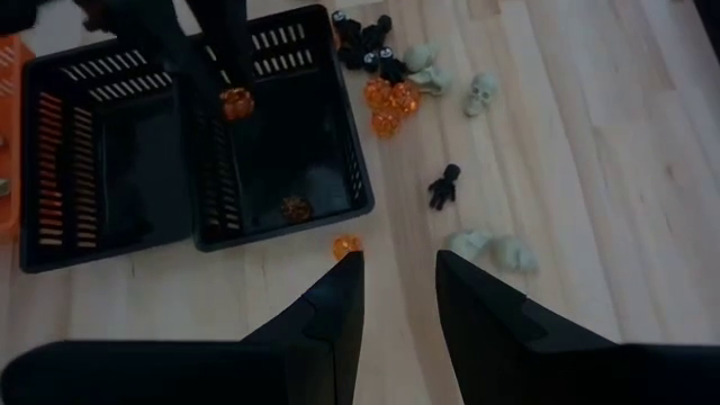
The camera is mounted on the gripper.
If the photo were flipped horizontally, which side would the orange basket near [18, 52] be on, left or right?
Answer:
right
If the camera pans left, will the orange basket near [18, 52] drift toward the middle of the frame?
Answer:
yes
